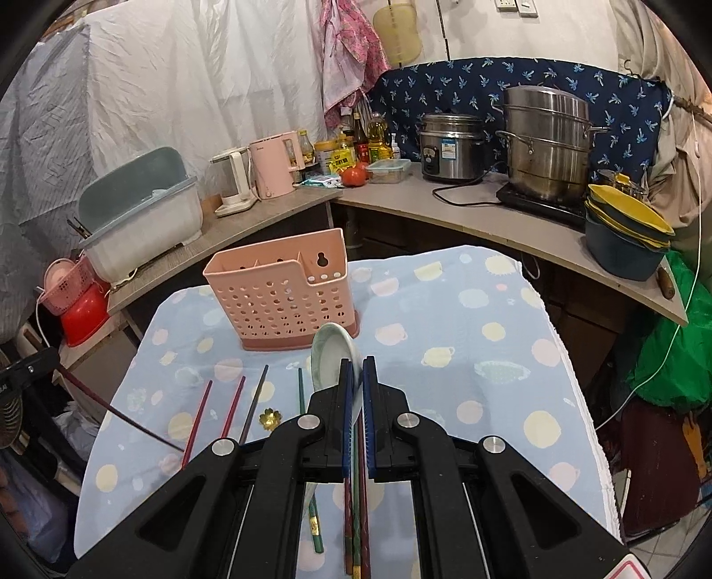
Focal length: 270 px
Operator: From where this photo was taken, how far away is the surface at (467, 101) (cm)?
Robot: The surface at (467, 101) sits about 88 centimeters away.
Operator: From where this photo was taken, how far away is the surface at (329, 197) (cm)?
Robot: The surface at (329, 197) sits about 86 centimeters away.
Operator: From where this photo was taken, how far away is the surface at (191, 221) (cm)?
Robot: The surface at (191, 221) sits about 68 centimeters away.
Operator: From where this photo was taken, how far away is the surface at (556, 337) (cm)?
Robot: The surface at (556, 337) sits about 33 centimeters away.
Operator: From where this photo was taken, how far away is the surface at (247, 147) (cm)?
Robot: The surface at (247, 147) sits about 84 centimeters away.
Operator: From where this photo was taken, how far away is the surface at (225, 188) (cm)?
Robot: The surface at (225, 188) sits about 89 centimeters away.
